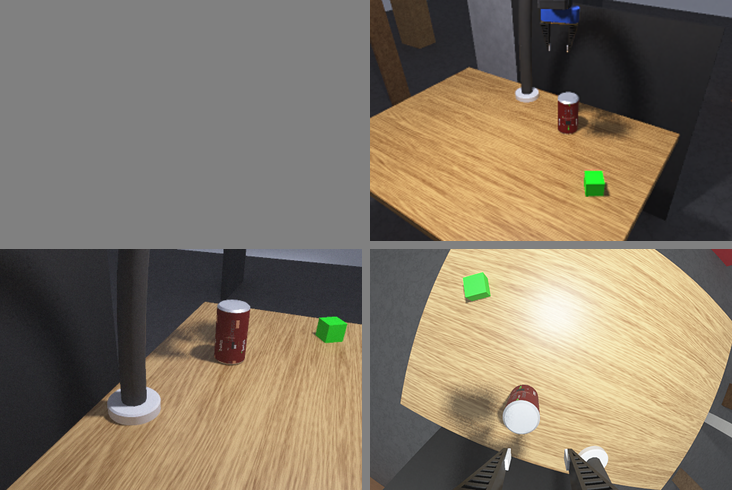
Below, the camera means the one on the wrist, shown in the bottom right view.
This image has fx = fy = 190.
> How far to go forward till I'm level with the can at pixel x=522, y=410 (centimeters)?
about 16.5 centimeters
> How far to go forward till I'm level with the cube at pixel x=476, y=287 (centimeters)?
about 23.2 centimeters
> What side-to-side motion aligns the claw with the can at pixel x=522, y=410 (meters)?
0.026 meters left
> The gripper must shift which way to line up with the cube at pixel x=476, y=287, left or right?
left
